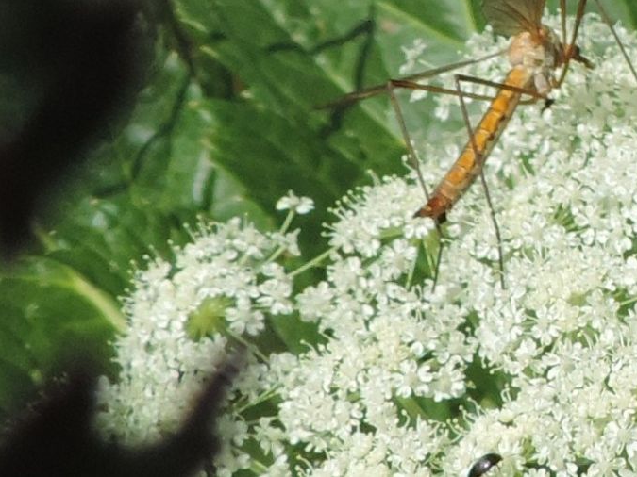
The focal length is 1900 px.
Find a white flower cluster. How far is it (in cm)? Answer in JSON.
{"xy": [195, 327], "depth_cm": 16.3}
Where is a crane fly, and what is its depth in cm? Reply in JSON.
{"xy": [519, 82], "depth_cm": 17.4}
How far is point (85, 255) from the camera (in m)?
0.18
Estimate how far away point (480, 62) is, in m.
0.18
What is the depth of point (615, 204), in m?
0.16
